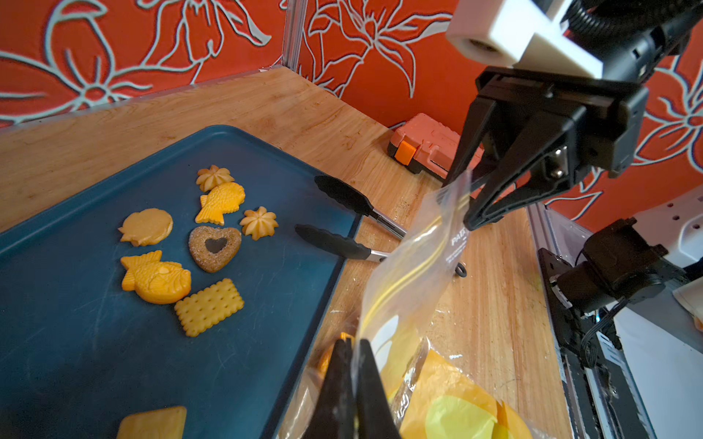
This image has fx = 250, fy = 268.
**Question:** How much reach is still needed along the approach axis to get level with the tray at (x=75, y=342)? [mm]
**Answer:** 59 mm or so.

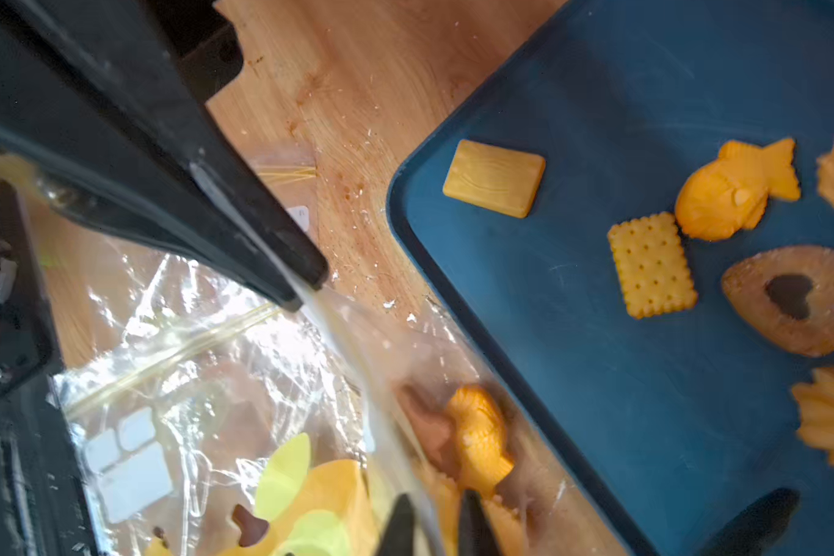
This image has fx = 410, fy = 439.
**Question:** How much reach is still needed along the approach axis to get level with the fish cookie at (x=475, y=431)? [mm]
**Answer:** 105 mm or so.

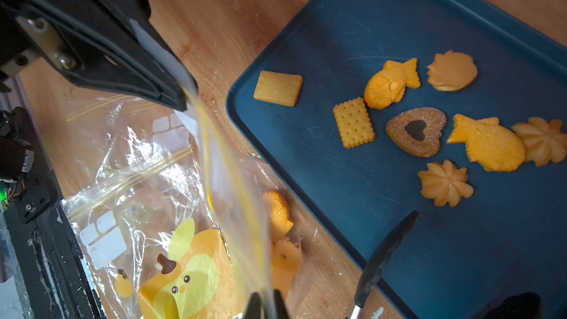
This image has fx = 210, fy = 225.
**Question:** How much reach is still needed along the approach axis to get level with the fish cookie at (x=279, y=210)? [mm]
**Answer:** 139 mm or so.

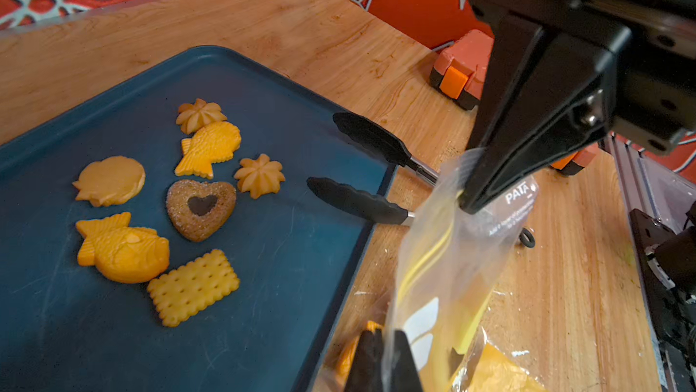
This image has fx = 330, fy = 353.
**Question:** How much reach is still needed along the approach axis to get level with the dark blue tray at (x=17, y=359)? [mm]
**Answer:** 50 mm or so.

